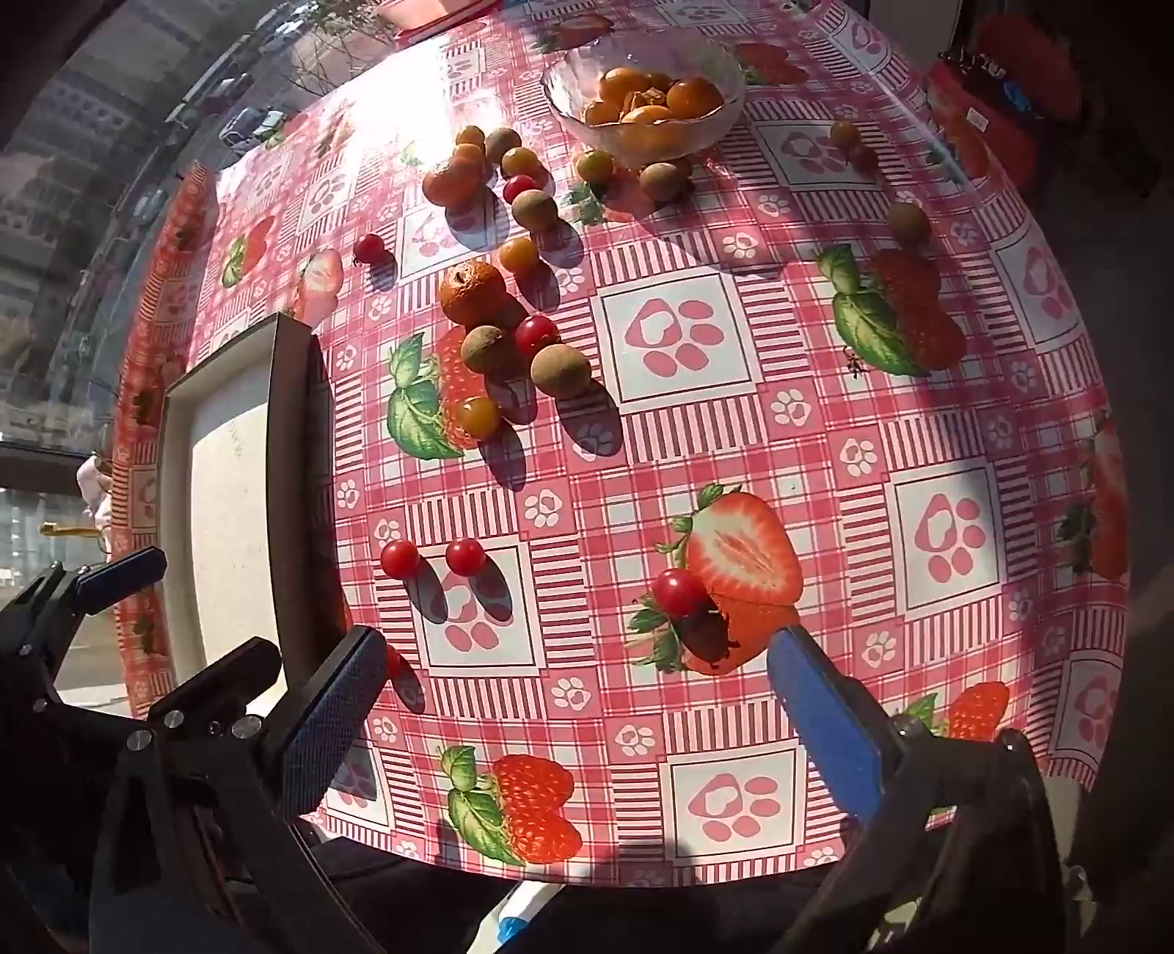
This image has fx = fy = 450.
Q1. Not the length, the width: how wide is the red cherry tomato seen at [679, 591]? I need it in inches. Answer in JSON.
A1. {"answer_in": 0.8}

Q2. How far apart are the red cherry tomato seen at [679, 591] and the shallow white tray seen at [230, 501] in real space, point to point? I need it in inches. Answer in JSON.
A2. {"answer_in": 13.4}

